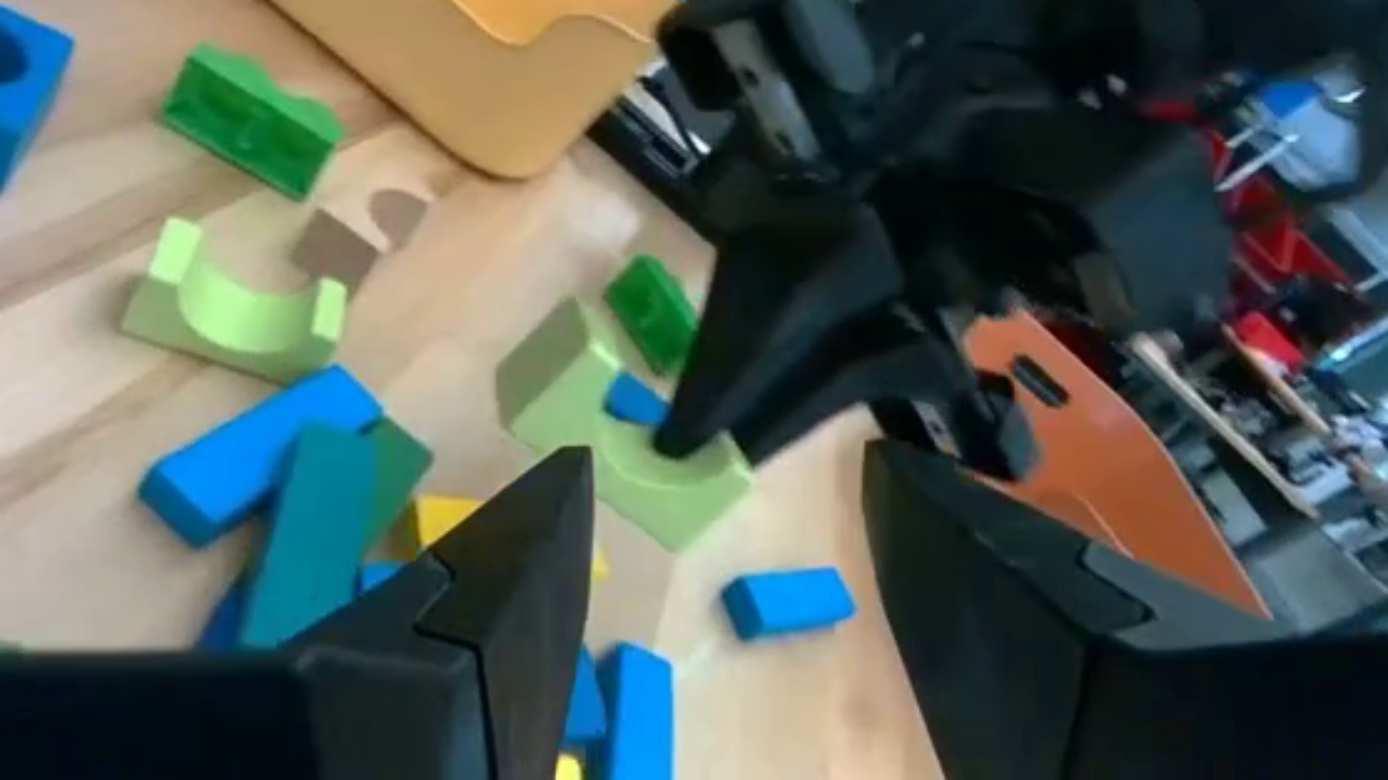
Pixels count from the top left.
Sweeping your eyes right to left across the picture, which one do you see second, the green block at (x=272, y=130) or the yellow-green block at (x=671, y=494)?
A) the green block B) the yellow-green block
A) the green block
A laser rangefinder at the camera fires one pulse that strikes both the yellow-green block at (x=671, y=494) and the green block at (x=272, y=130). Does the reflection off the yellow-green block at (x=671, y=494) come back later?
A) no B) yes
A) no
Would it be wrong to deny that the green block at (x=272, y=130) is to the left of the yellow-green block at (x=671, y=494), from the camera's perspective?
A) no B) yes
B) yes
